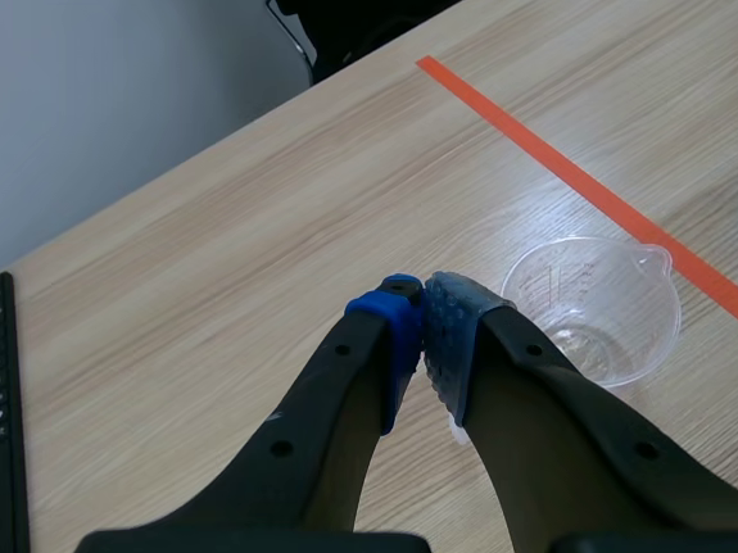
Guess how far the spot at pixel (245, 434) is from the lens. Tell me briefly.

Roughly 38.3 centimetres from the viewpoint.

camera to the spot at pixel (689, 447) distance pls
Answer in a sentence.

That's 29.5 centimetres.

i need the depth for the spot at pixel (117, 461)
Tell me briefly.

Close to 40.2 centimetres.

